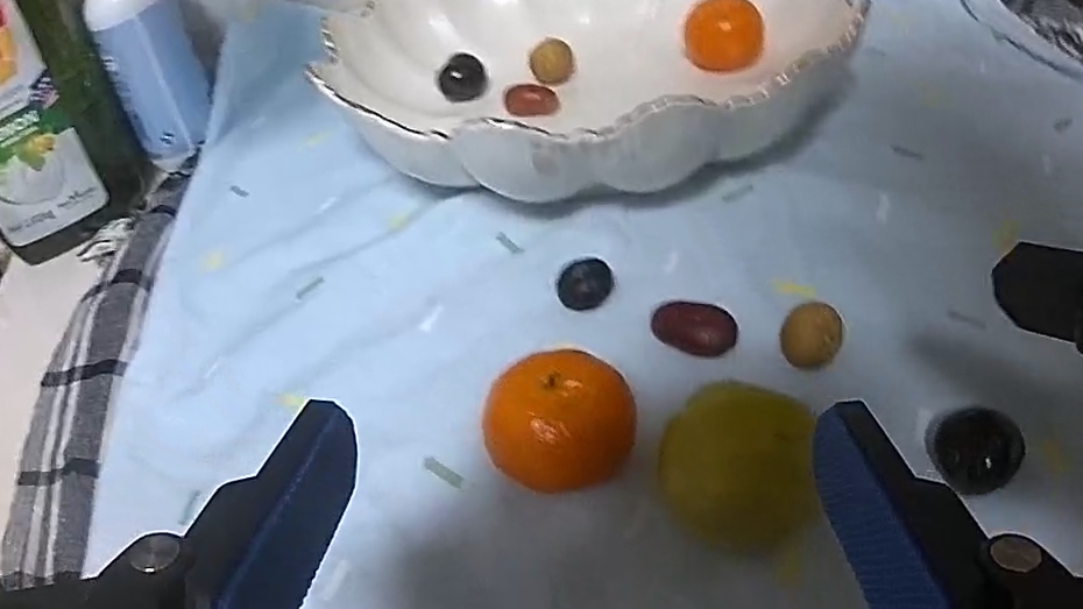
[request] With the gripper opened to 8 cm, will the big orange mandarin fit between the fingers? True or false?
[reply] true
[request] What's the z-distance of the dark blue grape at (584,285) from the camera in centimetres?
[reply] 26.7 cm
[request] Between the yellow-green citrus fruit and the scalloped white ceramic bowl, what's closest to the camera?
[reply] the yellow-green citrus fruit
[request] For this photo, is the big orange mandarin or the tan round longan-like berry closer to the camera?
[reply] the big orange mandarin
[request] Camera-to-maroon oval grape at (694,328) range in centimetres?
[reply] 24.3 cm
